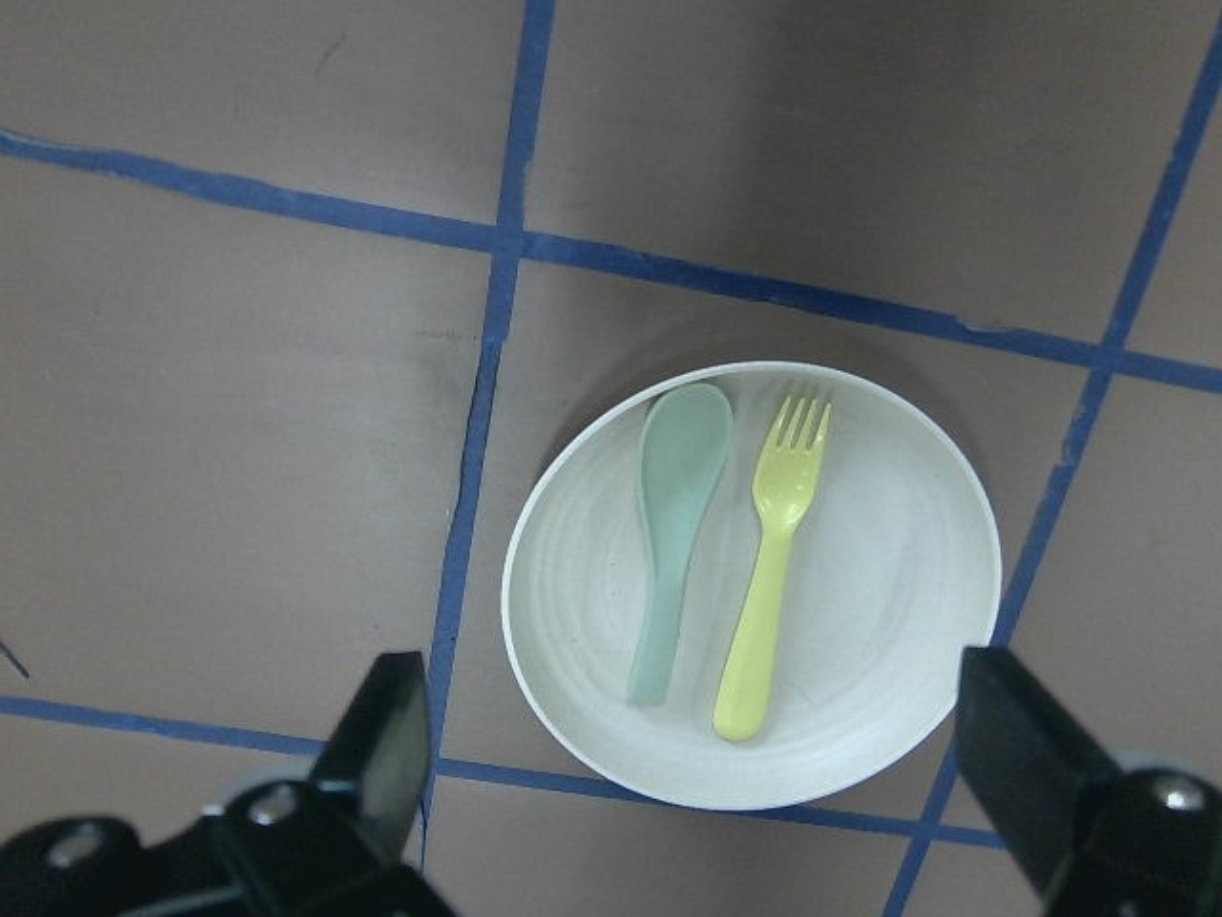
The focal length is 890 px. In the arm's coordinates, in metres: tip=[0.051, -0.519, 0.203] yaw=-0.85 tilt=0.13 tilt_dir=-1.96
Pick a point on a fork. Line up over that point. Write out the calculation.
Fork: pixel (791, 457)
Spot straight below the gripper: (637, 400)
Gap right in the image ≈ 0.060 m
Gap up in the image ≈ -0.026 m
Image right, in the arm's axes = (cos(yaw), sin(yaw)) = (cos(-0.85), sin(-0.85)) = (0.660, -0.751)
Image up, in the arm's axes = (-sin(yaw), cos(yaw)) = (0.751, 0.660)
Move = gap right · image right + gap up · image up = 0.060 · (0.660, -0.751) + (-0.026) · (0.751, 0.660) = (0.020, -0.062) m
New position = tip + move = (0.051, -0.519) + (0.020, -0.062) = (0.071, -0.581) m
Length of the move = √(0.020² + (-0.062)²) = 0.065 m
Lined up to begin with (within 0.02 m)? 0.065 ≥ 0.02, so no
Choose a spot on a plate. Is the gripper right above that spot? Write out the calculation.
Plate: pixel (892, 591)
Spot straight below the gripper: (637, 400)
Gap right in the image ≈ 0.108 m
Gap up in the image ≈ -0.092 m
Image right, in the arm's axes = (cos(yaw), sin(yaw)) = (cos(-0.85), sin(-0.85)) = (0.660, -0.751)
Image up, in the arm's axes = (-sin(yaw), cos(yaw)) = (0.751, 0.660)
Move = gap right · image right + gap up · image up = 0.108 · (0.660, -0.751) + (-0.092) · (0.751, 0.660) = (0.002, -0.142) m
New position = tip + move = (0.051, -0.519) + (0.002, -0.142) = (0.053, -0.661) m
Length of the move = √(0.002² + (-0.142)²) = 0.142 m
Lined up (within 0.02 m)? 0.142 ≥ 0.02, so no
